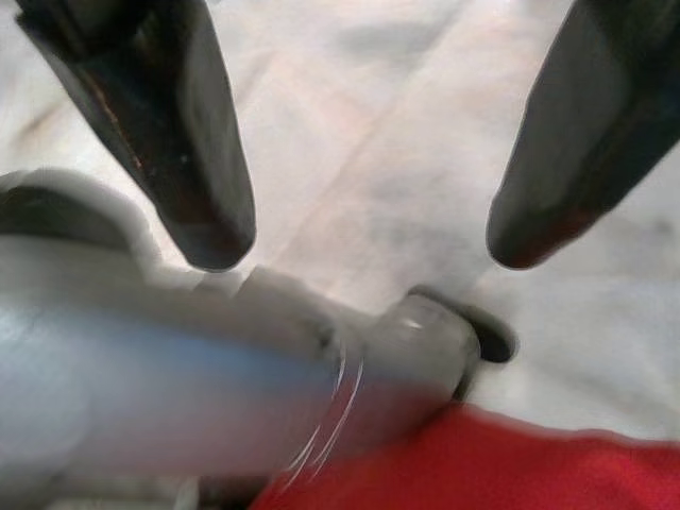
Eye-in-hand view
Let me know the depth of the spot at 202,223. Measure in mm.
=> Maybe 75 millimetres.
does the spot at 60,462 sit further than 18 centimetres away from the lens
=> nope
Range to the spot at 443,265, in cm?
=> Roughly 68.5 centimetres from the viewpoint.
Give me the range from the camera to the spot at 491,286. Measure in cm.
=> Approximately 66.1 centimetres.
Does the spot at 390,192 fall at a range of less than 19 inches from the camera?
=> nope
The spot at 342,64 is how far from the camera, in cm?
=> Looks like 77.0 centimetres.
